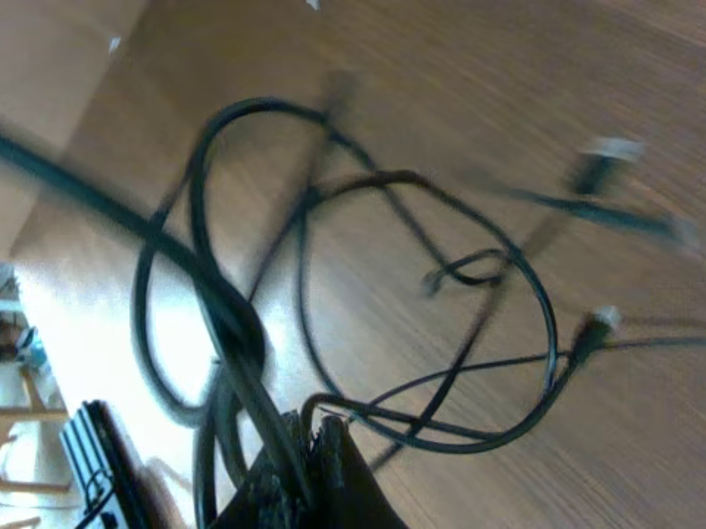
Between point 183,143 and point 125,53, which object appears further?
point 125,53

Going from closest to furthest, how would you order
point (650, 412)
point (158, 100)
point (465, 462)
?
point (650, 412)
point (465, 462)
point (158, 100)

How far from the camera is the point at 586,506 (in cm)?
29.2

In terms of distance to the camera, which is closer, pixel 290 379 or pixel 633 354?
pixel 633 354

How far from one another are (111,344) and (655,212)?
21.66 inches

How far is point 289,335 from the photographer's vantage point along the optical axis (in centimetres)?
42.2

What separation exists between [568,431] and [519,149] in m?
0.190

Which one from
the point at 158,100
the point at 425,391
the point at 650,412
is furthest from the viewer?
the point at 158,100

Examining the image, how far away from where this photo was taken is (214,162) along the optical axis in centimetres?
50.9

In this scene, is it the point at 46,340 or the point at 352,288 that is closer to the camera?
the point at 352,288

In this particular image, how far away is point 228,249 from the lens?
0.476 m

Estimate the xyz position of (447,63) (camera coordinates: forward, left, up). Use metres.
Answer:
(0.386, -0.075, 0.160)

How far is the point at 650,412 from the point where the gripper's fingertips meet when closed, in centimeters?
26.4

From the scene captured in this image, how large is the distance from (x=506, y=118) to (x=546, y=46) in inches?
2.22

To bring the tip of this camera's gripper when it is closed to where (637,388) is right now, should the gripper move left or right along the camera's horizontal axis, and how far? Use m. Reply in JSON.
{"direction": "right", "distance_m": 0.173}

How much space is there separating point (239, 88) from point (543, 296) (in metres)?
0.375

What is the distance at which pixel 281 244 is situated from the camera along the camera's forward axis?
44.2 centimetres

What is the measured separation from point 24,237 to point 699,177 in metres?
0.832

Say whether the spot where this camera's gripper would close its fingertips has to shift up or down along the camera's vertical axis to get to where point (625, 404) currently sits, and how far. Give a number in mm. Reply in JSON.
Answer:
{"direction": "down", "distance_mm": 48}

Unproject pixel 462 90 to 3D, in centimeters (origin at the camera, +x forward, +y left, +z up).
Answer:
(37.6, -8.4, 13.5)

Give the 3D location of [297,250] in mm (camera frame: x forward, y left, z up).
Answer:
(431, 50, 13)

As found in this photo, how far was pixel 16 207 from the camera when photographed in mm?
695

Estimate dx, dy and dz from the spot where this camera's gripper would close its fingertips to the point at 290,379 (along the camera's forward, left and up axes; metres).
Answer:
(0.319, 0.047, -0.066)

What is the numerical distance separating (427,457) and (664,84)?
28.8 centimetres

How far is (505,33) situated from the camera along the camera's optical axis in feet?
1.201

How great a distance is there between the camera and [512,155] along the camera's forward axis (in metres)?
0.348

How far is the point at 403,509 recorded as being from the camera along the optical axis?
13.61 inches
